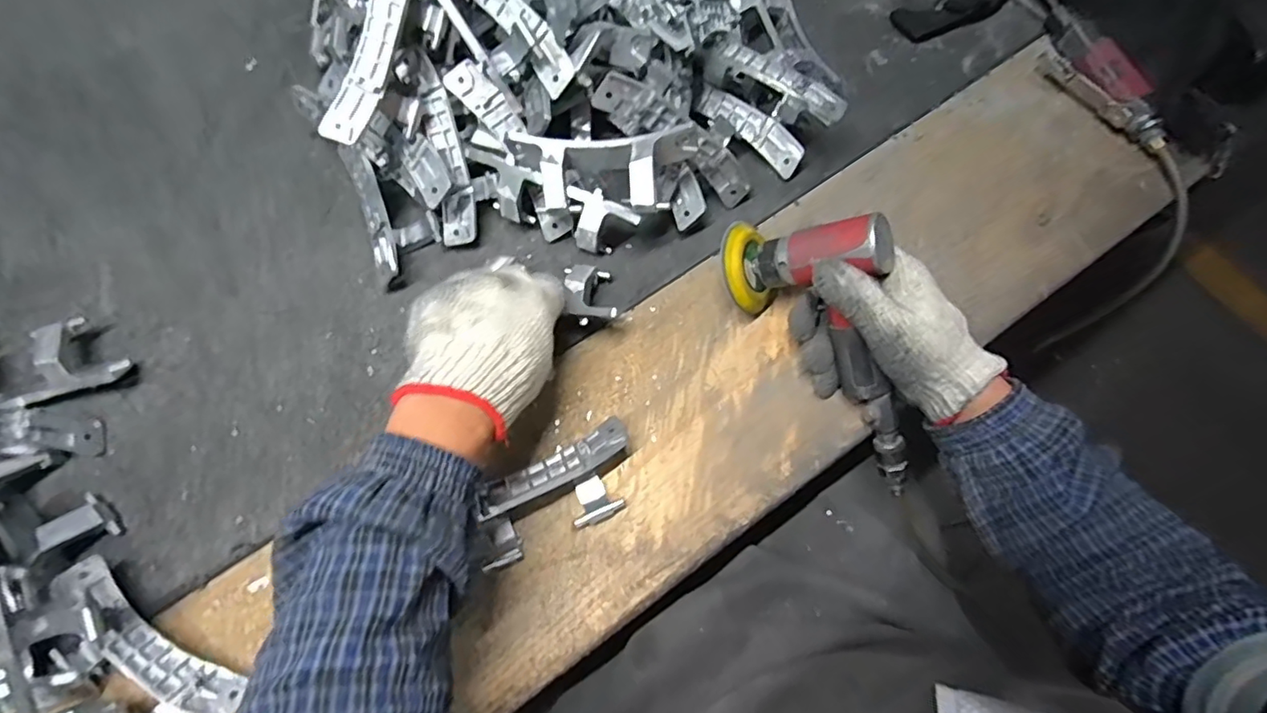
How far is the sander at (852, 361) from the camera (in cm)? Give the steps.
Edge pixels: (877, 212), (894, 494)
Actual size ~ 21.1 cm
Apparent size = sqrt((894 - 877)**2 + (494 - 212)**2) = 283 px
Focal length ~ 570 px
Depth = focal length * actual size / apparent size = 570 * 21.1 / 283 = 42.5 cm
